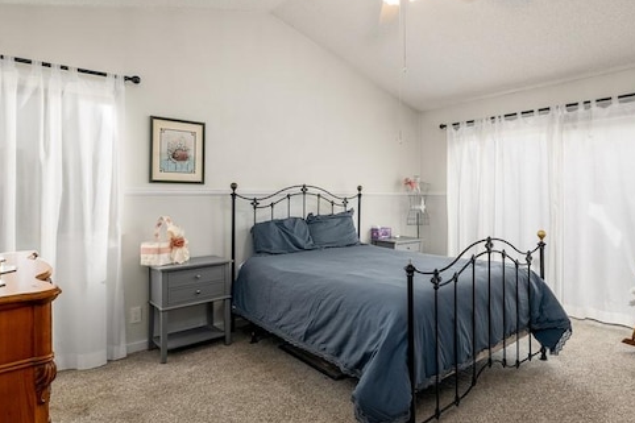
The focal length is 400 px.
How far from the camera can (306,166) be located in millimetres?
4451

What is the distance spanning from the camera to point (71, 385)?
2.87 metres

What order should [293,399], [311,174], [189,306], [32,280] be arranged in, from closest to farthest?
[32,280]
[293,399]
[189,306]
[311,174]

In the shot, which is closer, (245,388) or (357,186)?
(245,388)

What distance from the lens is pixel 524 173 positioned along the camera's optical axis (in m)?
4.24

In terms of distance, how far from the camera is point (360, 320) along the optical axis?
2278 millimetres

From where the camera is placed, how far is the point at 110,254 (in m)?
3.28

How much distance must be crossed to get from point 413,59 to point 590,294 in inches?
119

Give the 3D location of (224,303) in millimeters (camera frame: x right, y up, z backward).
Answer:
(-766, -774, -3517)

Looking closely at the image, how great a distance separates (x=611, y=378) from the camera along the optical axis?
2570mm

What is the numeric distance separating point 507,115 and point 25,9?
4442 millimetres

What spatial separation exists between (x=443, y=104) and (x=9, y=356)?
4992mm

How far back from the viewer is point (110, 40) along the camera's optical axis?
3.32 metres

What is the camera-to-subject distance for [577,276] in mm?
3866

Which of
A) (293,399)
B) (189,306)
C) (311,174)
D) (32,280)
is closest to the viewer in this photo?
(32,280)

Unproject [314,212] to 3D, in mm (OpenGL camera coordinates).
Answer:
(-20, -12, -4523)

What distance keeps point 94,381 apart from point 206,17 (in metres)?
3.08

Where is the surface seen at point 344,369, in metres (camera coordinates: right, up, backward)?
(0.16, -0.91, -2.34)

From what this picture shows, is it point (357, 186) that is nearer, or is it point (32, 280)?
point (32, 280)

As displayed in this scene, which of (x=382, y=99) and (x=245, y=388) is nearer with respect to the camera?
(x=245, y=388)

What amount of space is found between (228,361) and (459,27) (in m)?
3.46

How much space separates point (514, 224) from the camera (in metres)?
4.34

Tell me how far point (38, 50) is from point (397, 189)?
153 inches
